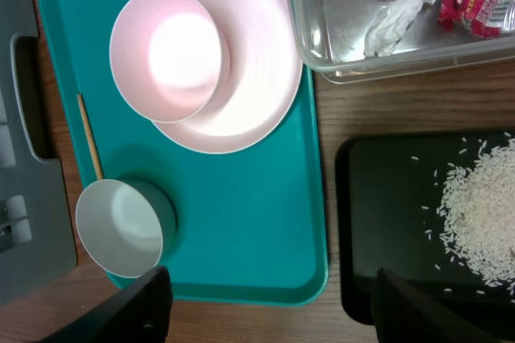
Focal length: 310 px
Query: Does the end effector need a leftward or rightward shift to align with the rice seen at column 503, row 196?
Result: right
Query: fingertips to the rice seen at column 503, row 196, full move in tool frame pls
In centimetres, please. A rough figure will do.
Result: 20 cm right / 6 cm down / 17 cm forward
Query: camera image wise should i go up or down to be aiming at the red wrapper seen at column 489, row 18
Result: up
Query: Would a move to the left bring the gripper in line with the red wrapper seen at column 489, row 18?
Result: no
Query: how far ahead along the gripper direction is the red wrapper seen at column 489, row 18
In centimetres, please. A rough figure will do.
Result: 19 cm
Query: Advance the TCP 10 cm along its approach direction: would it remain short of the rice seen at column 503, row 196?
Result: yes
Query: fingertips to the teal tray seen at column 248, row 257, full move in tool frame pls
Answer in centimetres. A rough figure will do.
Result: 3 cm left / 17 cm down / 22 cm forward
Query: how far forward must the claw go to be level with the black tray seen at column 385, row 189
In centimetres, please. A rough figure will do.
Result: 20 cm
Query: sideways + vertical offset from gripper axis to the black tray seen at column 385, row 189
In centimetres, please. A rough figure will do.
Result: 11 cm right / 7 cm down
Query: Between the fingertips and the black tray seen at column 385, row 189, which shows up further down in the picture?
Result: the fingertips
